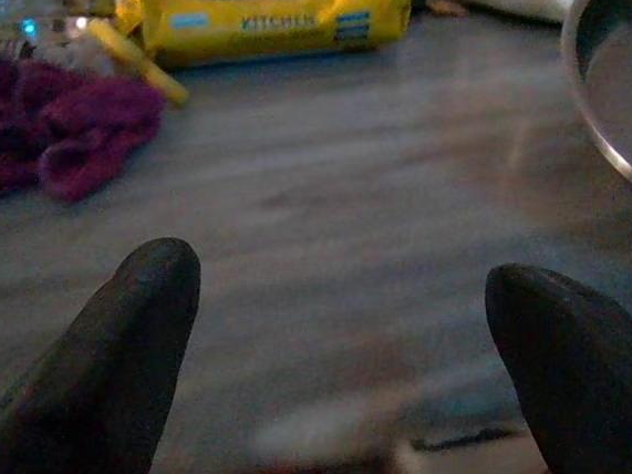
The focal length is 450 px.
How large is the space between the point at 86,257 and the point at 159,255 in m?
0.107

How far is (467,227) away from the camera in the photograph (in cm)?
19.1

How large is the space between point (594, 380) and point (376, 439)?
0.069 meters

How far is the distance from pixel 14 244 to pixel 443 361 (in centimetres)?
17.2

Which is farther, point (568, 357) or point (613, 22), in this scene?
point (613, 22)

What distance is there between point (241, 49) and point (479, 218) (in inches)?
10.05

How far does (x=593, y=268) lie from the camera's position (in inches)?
6.62

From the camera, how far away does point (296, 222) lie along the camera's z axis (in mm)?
195

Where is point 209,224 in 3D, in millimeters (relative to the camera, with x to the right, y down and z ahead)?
(-46, -5, 195)

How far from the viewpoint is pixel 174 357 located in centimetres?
8.4

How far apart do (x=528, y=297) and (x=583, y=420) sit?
0.92 inches

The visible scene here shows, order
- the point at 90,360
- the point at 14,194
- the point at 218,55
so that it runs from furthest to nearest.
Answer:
the point at 218,55 > the point at 14,194 > the point at 90,360

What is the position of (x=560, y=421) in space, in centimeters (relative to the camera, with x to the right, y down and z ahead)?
(4.0, 3.0, 7.3)

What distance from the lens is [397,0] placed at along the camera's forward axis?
1.294 ft

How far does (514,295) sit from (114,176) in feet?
0.648

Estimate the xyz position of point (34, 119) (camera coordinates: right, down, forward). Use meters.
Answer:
(-0.134, -0.056, 0.212)

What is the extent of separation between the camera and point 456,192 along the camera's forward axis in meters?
0.213

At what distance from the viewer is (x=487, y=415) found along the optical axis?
0.411 feet

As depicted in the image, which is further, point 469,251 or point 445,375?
point 469,251

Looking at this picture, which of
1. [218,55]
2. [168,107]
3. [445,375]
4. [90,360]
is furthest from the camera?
[218,55]

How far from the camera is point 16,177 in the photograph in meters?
0.202

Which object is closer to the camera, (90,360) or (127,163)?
(90,360)

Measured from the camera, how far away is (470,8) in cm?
57.7
